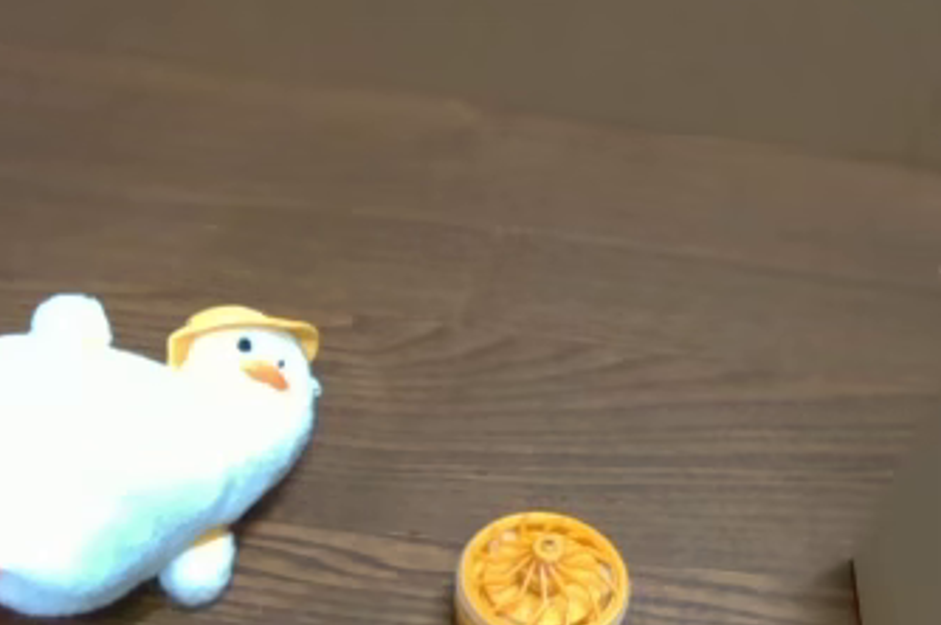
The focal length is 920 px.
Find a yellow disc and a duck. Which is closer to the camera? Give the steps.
Yellow disc: at (542, 570), depth ~ 27.5 cm
Duck: at (71, 460), depth ~ 23.6 cm
Depths: 23.6 < 27.5
Answer: duck
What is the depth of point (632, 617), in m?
0.294
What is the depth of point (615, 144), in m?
0.573
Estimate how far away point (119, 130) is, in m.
0.511
